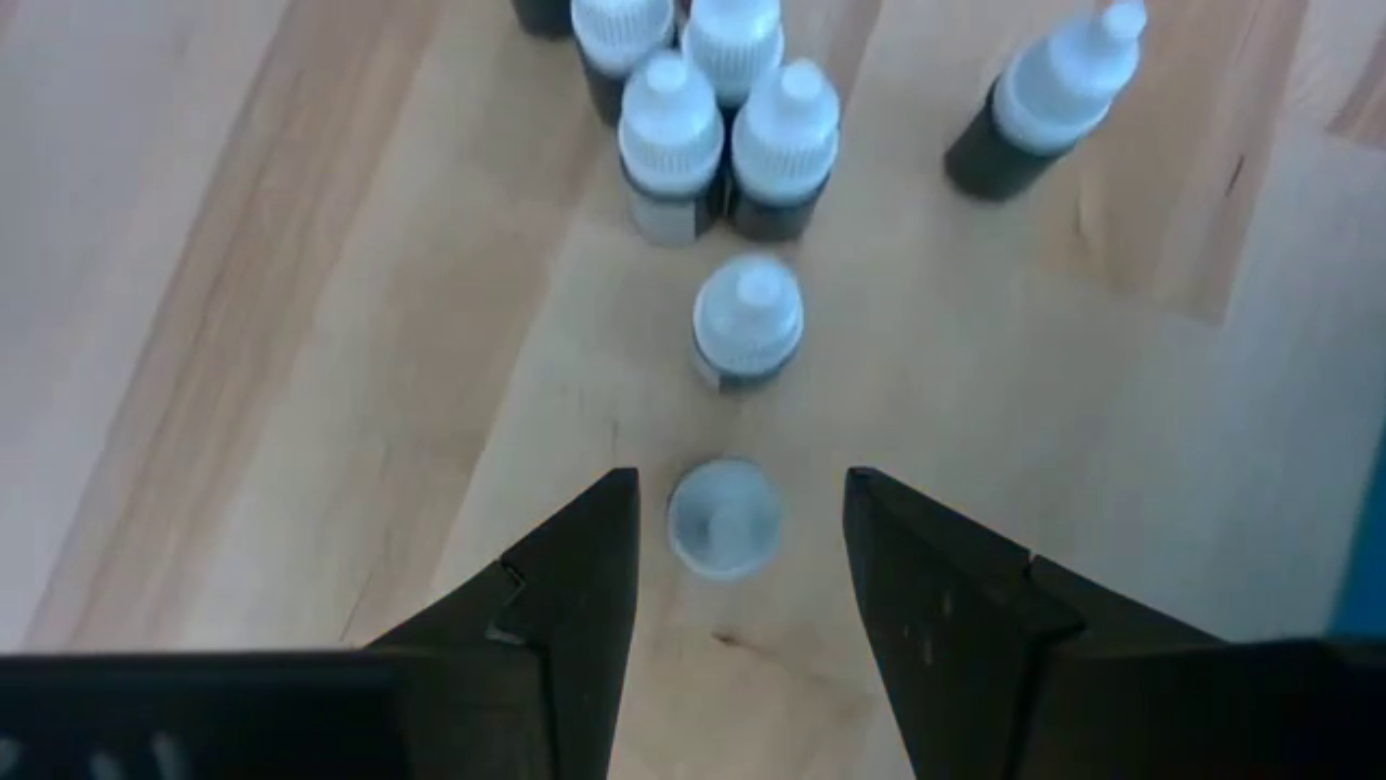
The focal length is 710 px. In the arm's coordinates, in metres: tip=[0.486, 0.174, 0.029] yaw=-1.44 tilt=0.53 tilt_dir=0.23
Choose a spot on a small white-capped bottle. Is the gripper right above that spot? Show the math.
Small white-capped bottle: pixel (748, 306)
Spot straight below the gripper: (754, 509)
Gap right in the picture ≈ -0.001 m
Gap up in the picture ≈ 0.028 m
Picture right, in the arm's axes = (cos(yaw), sin(yaw)) = (cos(-1.44), sin(-1.44)) = (0.130, -0.991)
Picture up, in the arm's axes = (-sin(yaw), cos(yaw)) = (0.991, 0.130)
Move = gap right × picture right + gap up × picture up = -0.001 × (0.130, -0.991) + 0.028 × (0.991, 0.130) = (0.028, 0.005) m
Goal = tip + move = (0.486, 0.174) + (0.028, 0.005) = (0.514, 0.179) m
Length of the move = √(0.028² + 0.005²) = 0.028 m
Lined up (within 0.02 m)? 0.028 ≥ 0.02, so no
